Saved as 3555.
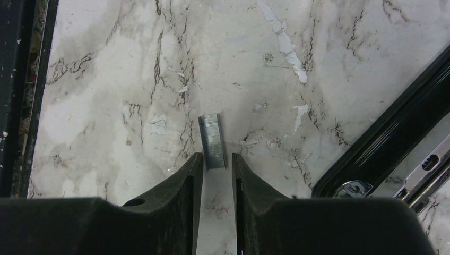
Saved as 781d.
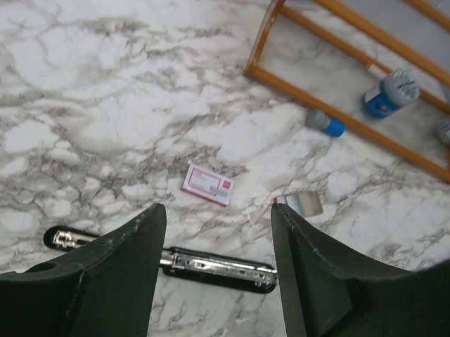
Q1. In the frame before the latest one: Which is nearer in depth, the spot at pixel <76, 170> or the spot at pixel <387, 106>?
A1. spot at pixel <387, 106>

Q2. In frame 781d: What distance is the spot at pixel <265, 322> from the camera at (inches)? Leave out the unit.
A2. 15.9

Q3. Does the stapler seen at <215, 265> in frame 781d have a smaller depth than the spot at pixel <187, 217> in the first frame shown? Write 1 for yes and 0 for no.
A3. 0

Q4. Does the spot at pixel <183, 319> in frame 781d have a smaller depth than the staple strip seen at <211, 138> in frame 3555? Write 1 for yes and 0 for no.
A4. 0

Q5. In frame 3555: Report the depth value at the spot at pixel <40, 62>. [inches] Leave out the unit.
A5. 6.4

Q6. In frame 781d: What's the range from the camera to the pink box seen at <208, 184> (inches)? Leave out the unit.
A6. 16.8

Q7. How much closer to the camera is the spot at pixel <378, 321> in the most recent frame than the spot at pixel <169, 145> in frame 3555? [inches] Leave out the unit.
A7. 4.2

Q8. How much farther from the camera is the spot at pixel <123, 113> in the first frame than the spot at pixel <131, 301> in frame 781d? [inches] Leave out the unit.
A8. 2.4

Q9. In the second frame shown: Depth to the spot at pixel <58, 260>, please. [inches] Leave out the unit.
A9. 3.2

